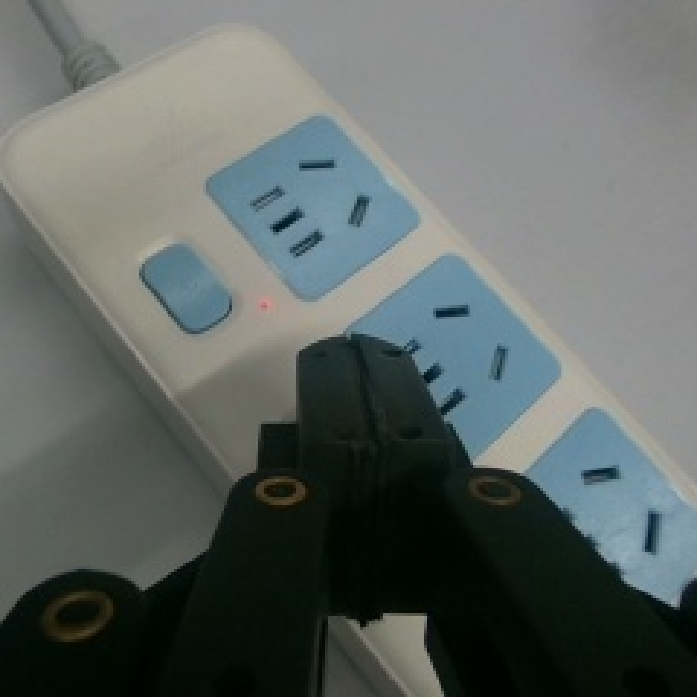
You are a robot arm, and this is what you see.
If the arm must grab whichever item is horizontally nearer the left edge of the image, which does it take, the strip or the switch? the switch
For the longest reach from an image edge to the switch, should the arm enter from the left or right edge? right
